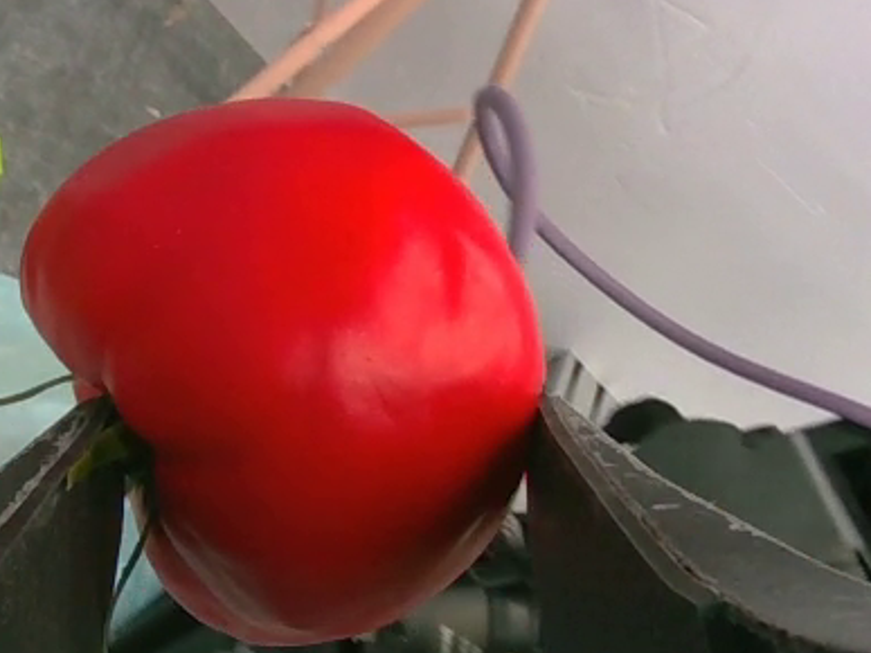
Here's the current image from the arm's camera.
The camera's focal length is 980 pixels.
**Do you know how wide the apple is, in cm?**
6

